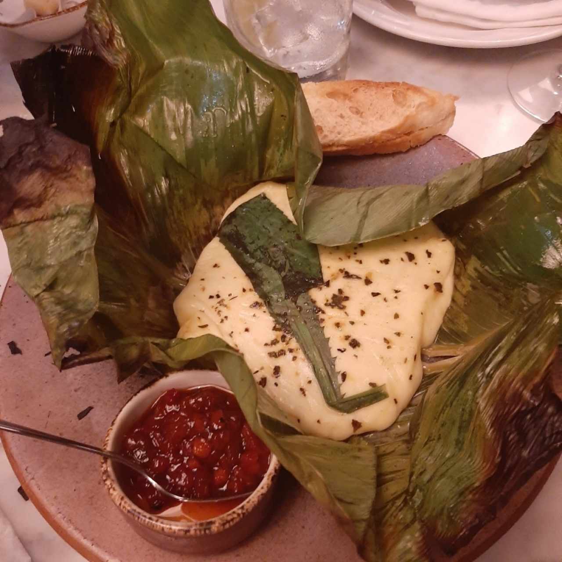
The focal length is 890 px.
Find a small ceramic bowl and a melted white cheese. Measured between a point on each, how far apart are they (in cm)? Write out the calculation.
Small ceramic bowl: at (184, 530), depth ≈ 34.4 cm
Melted white cheese: at (351, 321), depth ≈ 40.2 cm
Offset across the image ≈ 10.4 cm
Depth offset = 40.2 - 34.4 = 5.8 cm
Straight-line distance = sqrt(offset across the image^2 + depth offset^2) = sqrt(10.4^2 + 5.8^2) = 11.9 cm
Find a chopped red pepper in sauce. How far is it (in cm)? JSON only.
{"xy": [193, 452], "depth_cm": 36.7}
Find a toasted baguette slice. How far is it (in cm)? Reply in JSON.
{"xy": [376, 116], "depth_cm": 47.1}
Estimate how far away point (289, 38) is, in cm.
57.0
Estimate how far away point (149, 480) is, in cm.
36.7
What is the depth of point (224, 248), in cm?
43.1
